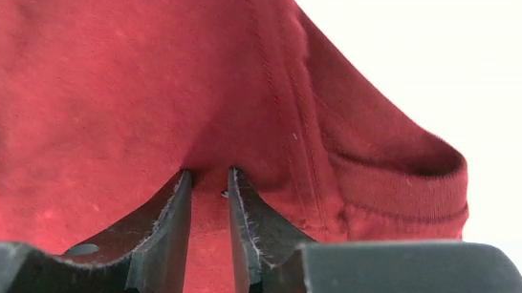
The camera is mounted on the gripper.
Determine whether the cloth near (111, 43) is positioned to the right of the gripper in the frame. (Y/N) N
How deep is the cloth relative to the fingertips, in the gripper's pointing direction (cm)? 2.9 cm
